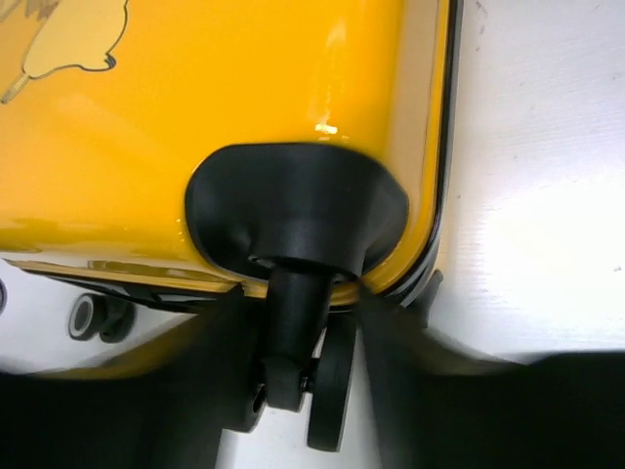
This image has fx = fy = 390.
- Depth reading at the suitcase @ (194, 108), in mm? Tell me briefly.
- 171 millimetres, roughly.
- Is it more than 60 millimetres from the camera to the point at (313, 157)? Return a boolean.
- true
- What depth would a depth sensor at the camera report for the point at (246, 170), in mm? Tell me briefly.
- The depth is 151 millimetres.
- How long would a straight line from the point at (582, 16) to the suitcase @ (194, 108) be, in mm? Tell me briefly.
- They're about 356 millimetres apart.
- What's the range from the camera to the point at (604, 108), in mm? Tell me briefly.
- The depth is 299 millimetres.
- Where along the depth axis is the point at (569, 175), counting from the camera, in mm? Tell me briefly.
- The point at (569, 175) sits about 293 millimetres away.
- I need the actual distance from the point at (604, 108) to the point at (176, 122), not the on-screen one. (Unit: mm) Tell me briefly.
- That's roughly 319 millimetres.
